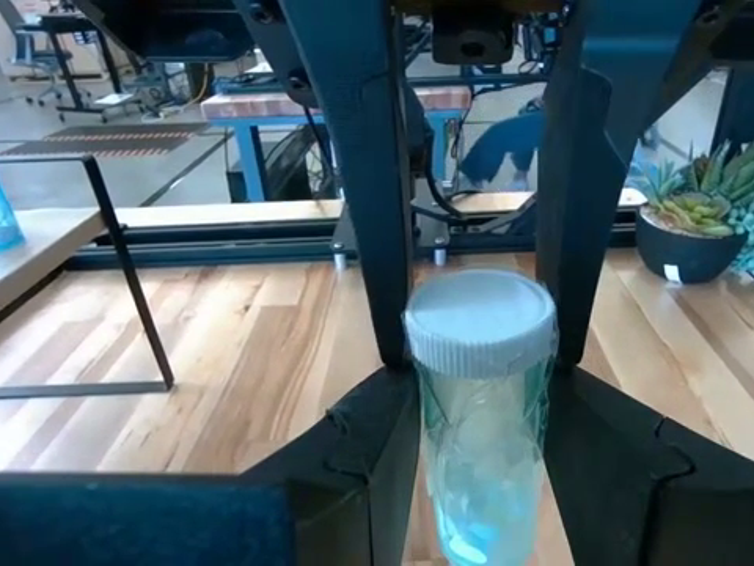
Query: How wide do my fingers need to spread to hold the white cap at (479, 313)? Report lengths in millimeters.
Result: Maybe 27 millimeters.
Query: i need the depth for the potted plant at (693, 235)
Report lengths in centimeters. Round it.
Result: Somewhere near 45 centimeters.
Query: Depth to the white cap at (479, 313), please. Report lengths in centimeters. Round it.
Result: Roughly 9 centimeters.
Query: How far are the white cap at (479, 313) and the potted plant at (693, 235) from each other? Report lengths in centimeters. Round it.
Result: It comes to 42 centimeters.
